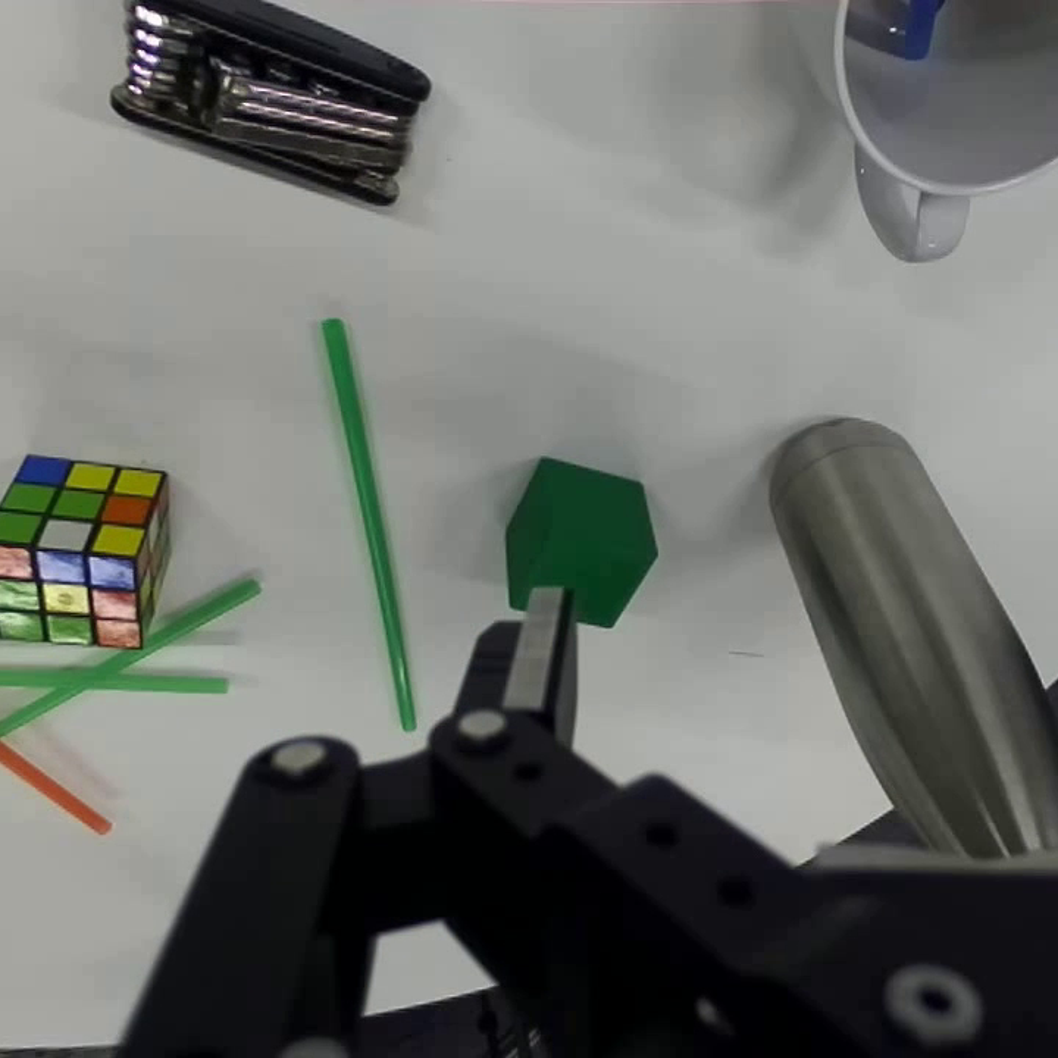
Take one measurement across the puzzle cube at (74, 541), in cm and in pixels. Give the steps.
Actual size ~ 7.6 cm
Opposite edges: (62, 646), (84, 460)
Size in pixels = sqrt((84 - 62)**2 + (646 - 460)**2) = 187 px
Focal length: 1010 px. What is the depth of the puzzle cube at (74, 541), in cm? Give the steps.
Distance from the camera = focal length * actual size / size in pixels = 1010 * 7.6 / 187 = 41.0 cm
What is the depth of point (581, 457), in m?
0.447
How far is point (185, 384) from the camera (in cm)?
39.5
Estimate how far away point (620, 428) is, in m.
0.438
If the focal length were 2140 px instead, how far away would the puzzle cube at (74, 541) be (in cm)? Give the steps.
Distance from the camera = focal length * actual size / size in pixels = 2140 * 7.6 / 187 = 87.0 cm
